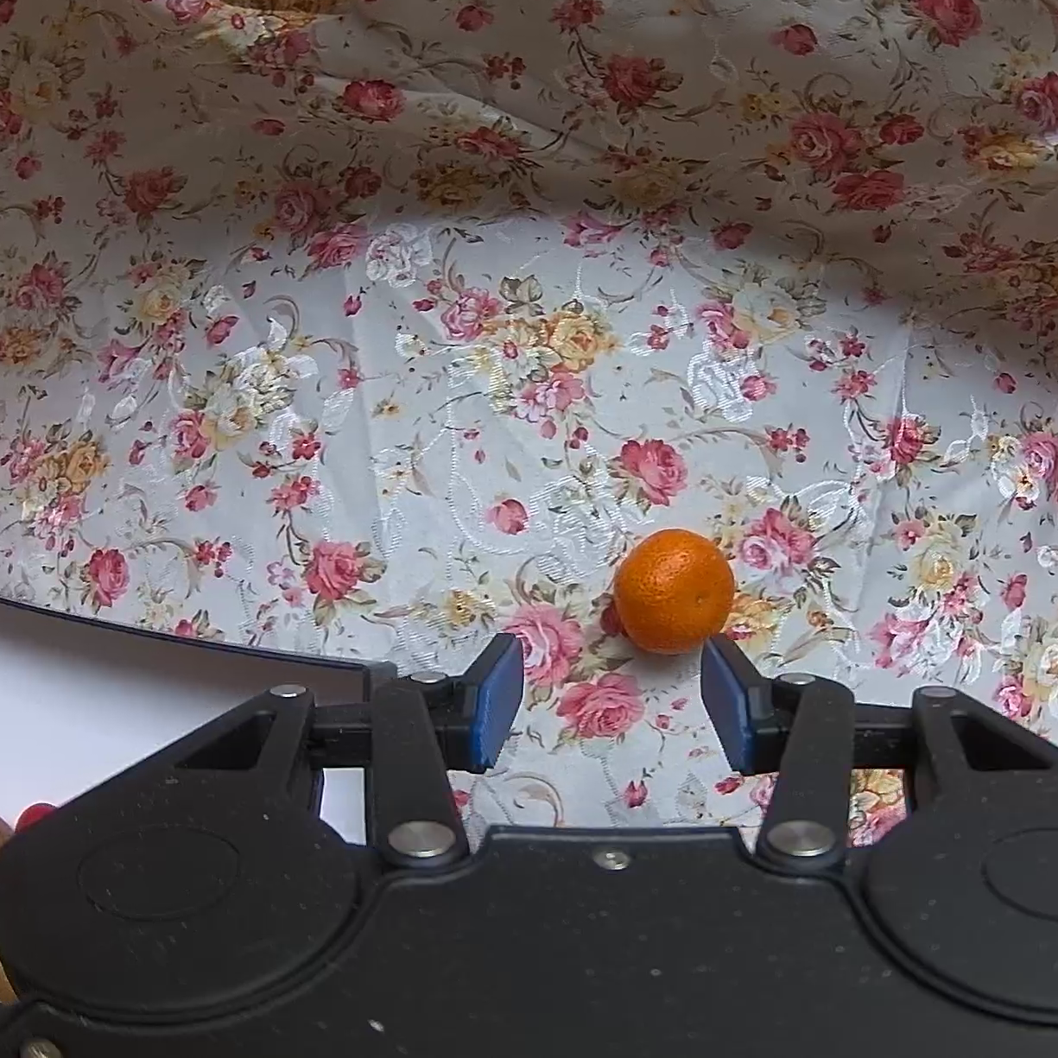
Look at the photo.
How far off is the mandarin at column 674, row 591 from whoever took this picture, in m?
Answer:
0.194 meters
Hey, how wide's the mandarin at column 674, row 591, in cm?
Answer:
3.9 centimeters
